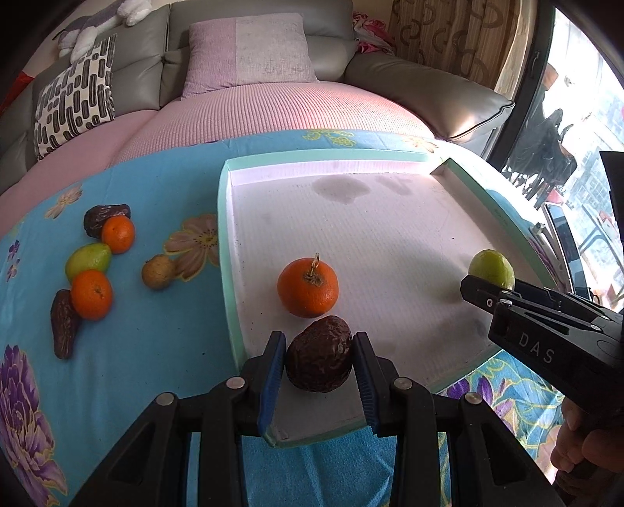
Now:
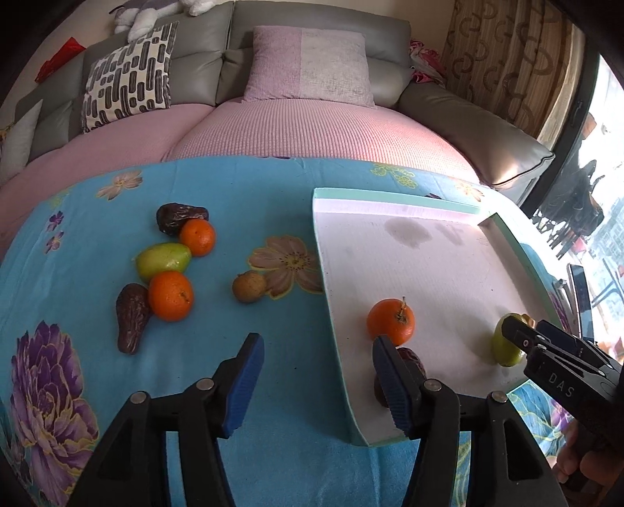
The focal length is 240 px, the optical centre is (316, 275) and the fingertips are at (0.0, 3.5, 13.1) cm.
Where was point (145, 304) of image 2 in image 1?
[70, 307]
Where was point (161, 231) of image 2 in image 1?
[89, 235]
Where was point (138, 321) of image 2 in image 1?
[66, 325]
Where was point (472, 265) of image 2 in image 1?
[424, 213]
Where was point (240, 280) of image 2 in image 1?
[146, 266]
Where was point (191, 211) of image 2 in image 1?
[112, 210]
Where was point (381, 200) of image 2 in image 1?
[306, 159]
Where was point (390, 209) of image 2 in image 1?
[318, 168]
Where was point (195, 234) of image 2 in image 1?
[113, 230]
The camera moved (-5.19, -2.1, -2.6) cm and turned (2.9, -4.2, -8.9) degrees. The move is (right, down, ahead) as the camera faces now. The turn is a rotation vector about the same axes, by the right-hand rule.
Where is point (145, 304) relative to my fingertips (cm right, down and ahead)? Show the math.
Match in image 1: (70, 307)
Lens distortion: too large to triangulate
Depth ≈ 15.0 cm
Right of the camera ≈ -13.2 cm
Down from the camera ≈ 2.3 cm
Offset = (right, down, depth) - fingertips = (-13.2, 2.3, 15.0) - (0.0, 3.5, 13.1) = (-13.2, -1.2, 1.9) cm
Between the fingers? no
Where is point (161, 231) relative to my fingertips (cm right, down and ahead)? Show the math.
Match in image 1: (89, 235)
Lens distortion: too large to triangulate
Depth ≈ 20.1 cm
Right of the camera ≈ -15.5 cm
Down from the camera ≈ -4.4 cm
Offset = (right, down, depth) - fingertips = (-15.5, -4.4, 20.1) - (0.0, 3.5, 13.1) = (-15.5, -7.9, 7.0) cm
Between the fingers? no
